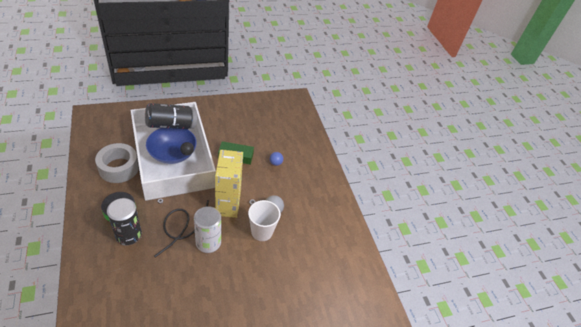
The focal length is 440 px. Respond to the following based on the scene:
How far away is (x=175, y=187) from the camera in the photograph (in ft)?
4.044

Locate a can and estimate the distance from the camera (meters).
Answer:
(124, 221), 1.054 meters

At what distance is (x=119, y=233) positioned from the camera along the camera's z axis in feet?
3.567

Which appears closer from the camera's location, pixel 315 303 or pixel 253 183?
pixel 315 303

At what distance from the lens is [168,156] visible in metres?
1.342

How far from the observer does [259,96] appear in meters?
1.590

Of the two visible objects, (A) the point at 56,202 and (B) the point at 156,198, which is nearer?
(B) the point at 156,198

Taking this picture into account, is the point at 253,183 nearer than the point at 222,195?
No

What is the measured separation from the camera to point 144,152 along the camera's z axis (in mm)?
1346

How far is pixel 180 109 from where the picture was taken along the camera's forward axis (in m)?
1.313

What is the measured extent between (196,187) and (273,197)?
228 millimetres

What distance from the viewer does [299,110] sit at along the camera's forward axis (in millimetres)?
1566

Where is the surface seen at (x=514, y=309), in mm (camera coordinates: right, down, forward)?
(1105, 718, 2167)

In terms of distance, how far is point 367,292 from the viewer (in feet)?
3.702

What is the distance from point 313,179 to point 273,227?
27.4 cm

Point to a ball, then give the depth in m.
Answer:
(276, 158), 1.348 m

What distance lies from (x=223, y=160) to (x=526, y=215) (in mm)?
2152

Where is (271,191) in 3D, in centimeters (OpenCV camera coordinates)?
(-5.7, 8.2, 131.0)

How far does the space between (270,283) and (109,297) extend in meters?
0.386
